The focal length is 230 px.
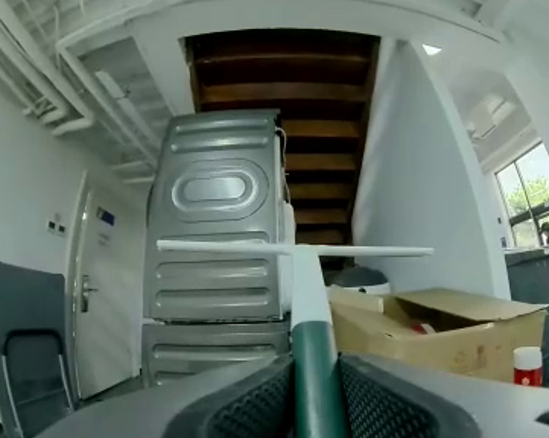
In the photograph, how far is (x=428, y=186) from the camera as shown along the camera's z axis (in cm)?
108.7

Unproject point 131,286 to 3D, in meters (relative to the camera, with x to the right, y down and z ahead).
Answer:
(-1.727, 0.761, 2.501)

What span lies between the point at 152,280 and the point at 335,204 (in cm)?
174.3

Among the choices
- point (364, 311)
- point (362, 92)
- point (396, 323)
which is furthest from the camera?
point (362, 92)

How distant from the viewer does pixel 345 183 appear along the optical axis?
2.03 metres

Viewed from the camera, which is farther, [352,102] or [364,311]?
[352,102]

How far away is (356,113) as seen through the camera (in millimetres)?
1623

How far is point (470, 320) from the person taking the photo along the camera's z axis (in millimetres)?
437

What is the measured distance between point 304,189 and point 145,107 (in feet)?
5.35

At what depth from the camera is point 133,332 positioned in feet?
7.74

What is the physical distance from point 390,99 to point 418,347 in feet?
5.60

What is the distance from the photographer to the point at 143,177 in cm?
261.7

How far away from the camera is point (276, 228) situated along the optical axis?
79.0 centimetres

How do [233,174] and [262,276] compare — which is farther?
[233,174]

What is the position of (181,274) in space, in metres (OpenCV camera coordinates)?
(-0.315, 0.181, 0.744)

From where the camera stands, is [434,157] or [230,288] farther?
[434,157]

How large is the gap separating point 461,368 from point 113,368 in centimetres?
290.5

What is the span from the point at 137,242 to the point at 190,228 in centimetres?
241.5

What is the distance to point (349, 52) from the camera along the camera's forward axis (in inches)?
53.00

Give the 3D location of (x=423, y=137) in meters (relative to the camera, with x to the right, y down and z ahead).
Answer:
(0.819, -0.484, 1.107)

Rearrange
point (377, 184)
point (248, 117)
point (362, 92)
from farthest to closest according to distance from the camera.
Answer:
point (377, 184) > point (362, 92) > point (248, 117)

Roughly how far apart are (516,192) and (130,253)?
20.701 ft

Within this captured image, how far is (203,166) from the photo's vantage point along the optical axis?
34.32 inches
